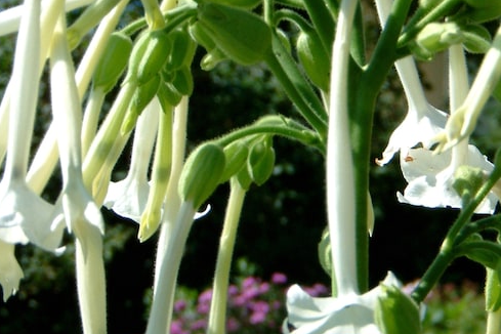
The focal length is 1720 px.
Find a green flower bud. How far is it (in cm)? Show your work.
Position in the image: (236, 32)
Edges: (198, 7), (266, 52)
Apparent size = sqrt((266 - 198)**2 + (52 - 7)**2) = 82 px
Physical size ~ 1.9 cm
Distance from the camera = focal length * physical size / apparent size = 1720 * 1.9 / 82 = 39.9 cm
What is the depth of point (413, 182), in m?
0.476
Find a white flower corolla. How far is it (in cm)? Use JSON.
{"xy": [417, 102], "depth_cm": 47.1}
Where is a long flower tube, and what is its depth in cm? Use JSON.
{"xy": [342, 220], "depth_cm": 38.0}
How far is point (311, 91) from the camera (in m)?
0.426
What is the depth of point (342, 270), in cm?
38.0
